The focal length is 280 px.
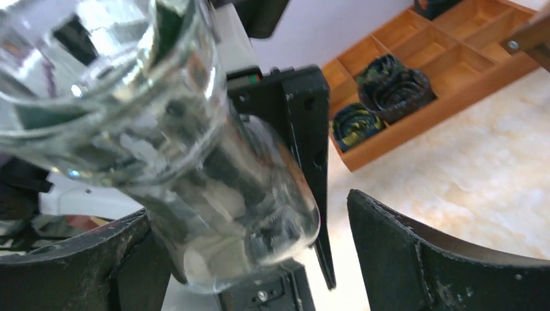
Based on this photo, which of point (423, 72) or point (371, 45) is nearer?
point (423, 72)

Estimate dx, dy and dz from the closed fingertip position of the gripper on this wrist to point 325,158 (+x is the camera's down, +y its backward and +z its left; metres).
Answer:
(-0.020, -0.004, -0.031)

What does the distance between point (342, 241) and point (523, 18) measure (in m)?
0.437

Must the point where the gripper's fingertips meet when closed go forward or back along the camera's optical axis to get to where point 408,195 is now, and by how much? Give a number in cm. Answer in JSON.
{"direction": "forward", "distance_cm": 26.2}

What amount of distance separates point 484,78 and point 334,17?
0.295 m

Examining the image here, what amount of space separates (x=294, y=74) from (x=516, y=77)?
44.4 cm

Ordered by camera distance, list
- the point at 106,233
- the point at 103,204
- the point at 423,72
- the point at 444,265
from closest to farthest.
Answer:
1. the point at 444,265
2. the point at 106,233
3. the point at 103,204
4. the point at 423,72

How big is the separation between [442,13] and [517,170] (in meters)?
0.315

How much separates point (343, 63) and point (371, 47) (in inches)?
2.51

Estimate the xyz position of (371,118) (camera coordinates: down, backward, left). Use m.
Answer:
(-0.062, -0.452, -0.155)

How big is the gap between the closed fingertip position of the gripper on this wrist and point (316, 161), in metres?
0.033

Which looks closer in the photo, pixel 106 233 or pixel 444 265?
pixel 444 265

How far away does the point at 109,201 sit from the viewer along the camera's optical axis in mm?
335

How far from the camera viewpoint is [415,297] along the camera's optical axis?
0.260 ft

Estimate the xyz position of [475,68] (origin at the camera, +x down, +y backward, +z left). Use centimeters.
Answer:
(-14.5, -45.1, -32.5)

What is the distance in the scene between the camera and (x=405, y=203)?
16.07 inches

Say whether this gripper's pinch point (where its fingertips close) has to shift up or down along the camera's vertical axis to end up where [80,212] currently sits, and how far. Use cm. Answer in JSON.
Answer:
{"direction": "down", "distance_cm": 4.6}

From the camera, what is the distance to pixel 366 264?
0.395 ft

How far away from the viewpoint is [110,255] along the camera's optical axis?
0.251 ft

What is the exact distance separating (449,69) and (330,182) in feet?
0.933

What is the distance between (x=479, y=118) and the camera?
41.2cm

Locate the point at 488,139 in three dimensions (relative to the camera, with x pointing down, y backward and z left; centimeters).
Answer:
(-2.5, -39.1, -30.0)

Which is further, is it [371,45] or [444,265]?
[371,45]

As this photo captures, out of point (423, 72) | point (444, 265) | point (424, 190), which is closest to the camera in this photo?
point (444, 265)

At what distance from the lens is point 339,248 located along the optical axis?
0.428 metres

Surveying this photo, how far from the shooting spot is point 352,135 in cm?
44.2

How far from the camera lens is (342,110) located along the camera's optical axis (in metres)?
0.494
